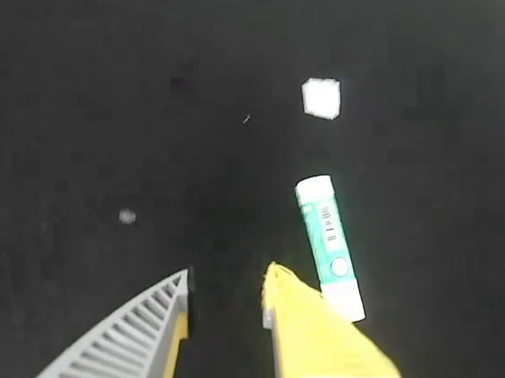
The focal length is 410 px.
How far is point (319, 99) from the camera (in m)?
0.280
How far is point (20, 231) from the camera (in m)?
0.215
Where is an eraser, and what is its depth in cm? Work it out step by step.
Location: (320, 98)
Edges: (321, 79), (321, 118)
Size in pixels = 118 - 79 = 39 px
Actual size ≈ 2.8 cm
Depth = focal length · actual size / size in pixels = 410 · 2.8 / 39 = 29.4 cm
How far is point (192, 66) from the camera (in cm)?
26.0
